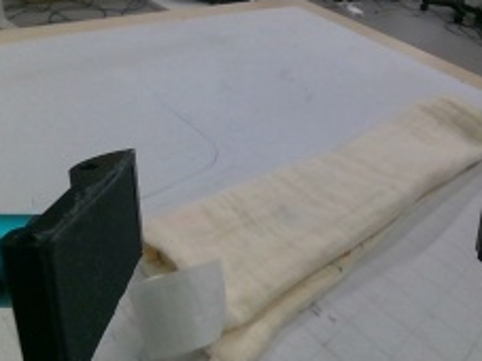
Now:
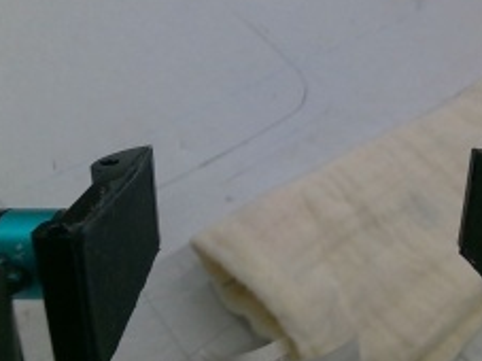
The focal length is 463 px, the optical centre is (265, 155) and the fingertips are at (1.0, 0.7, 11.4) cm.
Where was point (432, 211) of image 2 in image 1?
[292, 215]
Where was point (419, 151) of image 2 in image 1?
[288, 181]
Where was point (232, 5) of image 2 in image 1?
[166, 103]
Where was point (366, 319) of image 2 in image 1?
[241, 275]
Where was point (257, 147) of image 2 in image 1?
[179, 188]
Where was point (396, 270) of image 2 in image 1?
[264, 248]
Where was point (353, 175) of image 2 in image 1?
[239, 195]
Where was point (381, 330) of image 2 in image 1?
[250, 280]
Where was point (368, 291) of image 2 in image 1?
[244, 260]
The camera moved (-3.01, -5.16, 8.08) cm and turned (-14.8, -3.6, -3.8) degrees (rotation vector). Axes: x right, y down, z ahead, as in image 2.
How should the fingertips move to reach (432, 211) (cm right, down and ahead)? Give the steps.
Match in image 1: (292, 215)
Lens distortion: small
Without the rotation = (292, 215) rotated by (14.8, 3.6, 3.8) degrees = (321, 97)
Shift in y = 97 - 211 = -114 px
Pixels from centre = 97 - 155 = -58 px
Depth = (focal length × move down - pixels from centre × move ahead) / shift = (463 × (-5.16) - (-58) × 8.08) / (-114) = (-2389.08 - (-468.64)) / (-114) = -1920.44 / (-114) = 16.8 cm
Right of the camera = (x - centre x) × depth / focal length = (432 - 265) × 16.8 / 463 = 6.1 cm
Down from the camera = (y - centre y) × depth / focal length = (211 - 155) × 16.8 / 463 = 2.0 cm
Offset = (right, down, depth) - fingertips = (6.1, 2.0, 16.8) - (1.0, 0.7, 11.4) = (5.1, 1.3, 5.4) cm
Would the fingertips close on that exact spot? no
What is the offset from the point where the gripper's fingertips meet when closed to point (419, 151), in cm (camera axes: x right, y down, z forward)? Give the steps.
Match in image 1: (288, 181)
Lens distortion: small
Without the rotation = (288, 181) rotated by (14.8, 3.6, 3.8) degrees = (320, 62)
Shift in x = 320 - 419 = -99 px
Pixels from centre = 320 - 265 = 55 px
Depth = (focal length × move right - pixels from centre × move ahead) / shift = (463 × (-3.01) - 55 × 8.08) / (-99) = (-1393.63 - 444.4) / (-99) = -1838.03 / (-99) = 18.6 cm
Right of the camera = (x - centre x) × depth / focal length = (419 - 265) × 18.6 / 463 = 6.2 cm
Down from the camera = (y - centre y) × depth / focal length = (151 - 155) × 18.6 / 463 = -0.2 cm
Offset = (right, down, depth) - fingertips = (6.2, -0.2, 18.6) - (1.0, 0.7, 11.4) = (5.2, -0.9, 7.2) cm
Would the fingertips close on that exact spot? no
